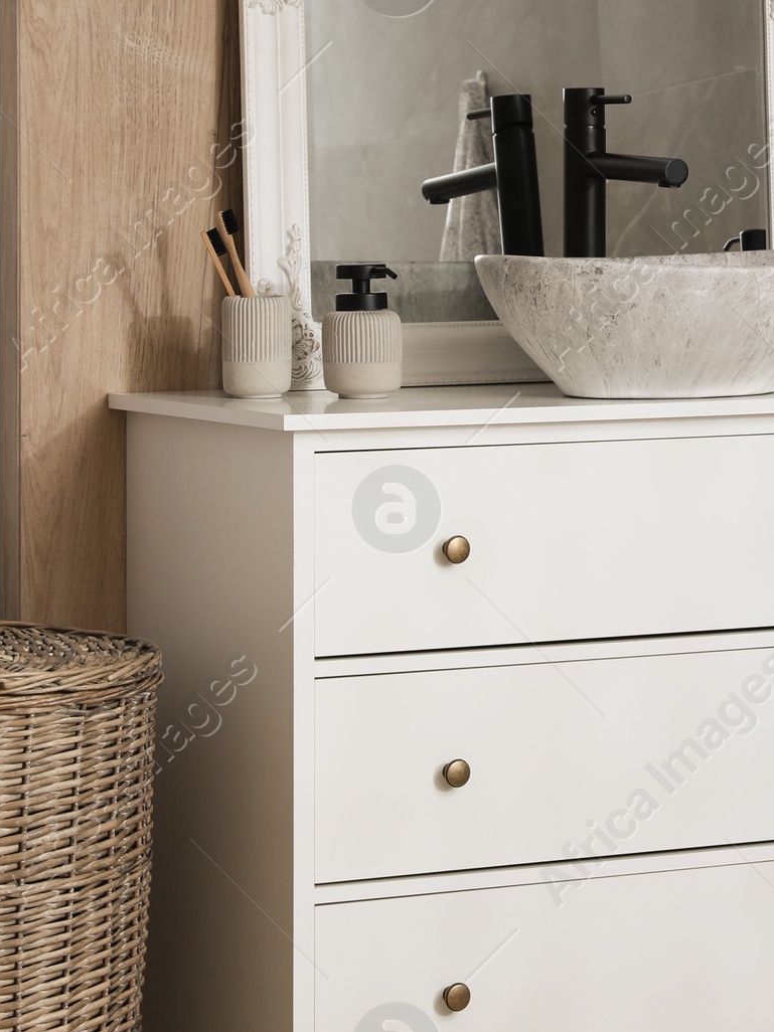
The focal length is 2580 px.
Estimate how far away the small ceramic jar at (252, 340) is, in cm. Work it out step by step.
Endpoints: (255, 294), (255, 397)
True span ≈ 10.5 cm
Span in the image = 397 - 294 = 103 px
Distance = focal length × true span / span in the image = 2580 × 10.5 / 103 = 263.0 cm
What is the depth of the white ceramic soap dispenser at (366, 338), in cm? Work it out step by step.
Endpoints: (362, 263), (362, 396)
True span ≈ 13.5 cm
Span in the image = 396 - 263 = 133 px
Distance = focal length × true span / span in the image = 2580 × 13.5 / 133 = 261.9 cm
